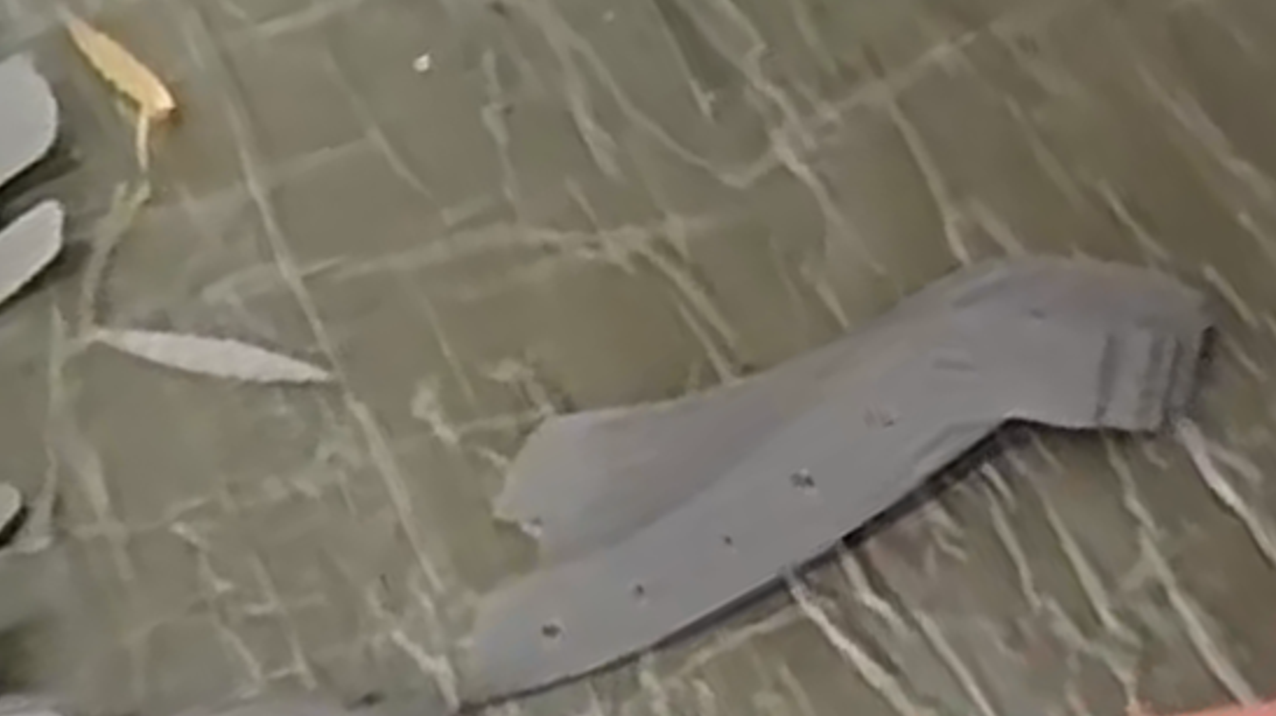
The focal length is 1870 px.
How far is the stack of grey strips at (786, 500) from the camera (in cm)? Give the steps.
Edges: (469, 632), (1210, 311)
Physical span ≈ 19.8 cm
Span in pixels = sqrt((1210 - 469)^2 + (632 - 311)^2) = 808 px
Distance from the camera = focal length * physical span / span in pixels = 1870 * 19.8 / 808 = 45.8 cm
